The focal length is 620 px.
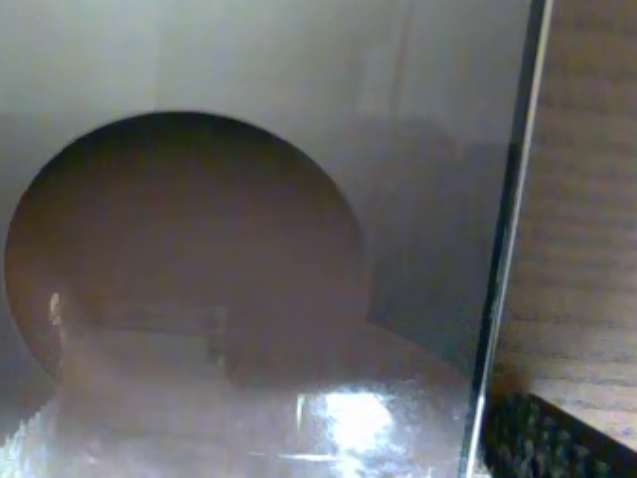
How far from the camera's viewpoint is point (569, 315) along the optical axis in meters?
0.096

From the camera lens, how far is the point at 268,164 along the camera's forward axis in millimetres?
73

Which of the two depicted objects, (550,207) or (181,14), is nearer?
(181,14)

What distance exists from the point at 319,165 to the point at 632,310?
2.09 inches

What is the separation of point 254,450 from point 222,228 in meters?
0.036

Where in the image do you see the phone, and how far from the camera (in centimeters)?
(198, 152), 7.2 centimeters

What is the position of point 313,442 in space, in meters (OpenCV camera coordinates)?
(-0.001, 0.030, 0.092)

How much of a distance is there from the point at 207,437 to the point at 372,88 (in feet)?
0.177

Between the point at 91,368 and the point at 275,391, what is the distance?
0.026 meters

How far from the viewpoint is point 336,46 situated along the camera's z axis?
0.225ft

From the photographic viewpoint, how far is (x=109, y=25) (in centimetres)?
6.4

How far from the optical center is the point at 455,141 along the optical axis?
0.248ft

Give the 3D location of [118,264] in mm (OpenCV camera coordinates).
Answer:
(-26, 3, 76)

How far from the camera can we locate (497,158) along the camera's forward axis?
7.7 cm

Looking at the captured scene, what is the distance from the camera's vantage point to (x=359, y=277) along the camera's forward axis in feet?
0.268

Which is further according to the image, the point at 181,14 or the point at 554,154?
the point at 554,154

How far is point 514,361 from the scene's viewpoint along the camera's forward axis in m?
0.098

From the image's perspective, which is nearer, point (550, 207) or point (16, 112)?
point (16, 112)
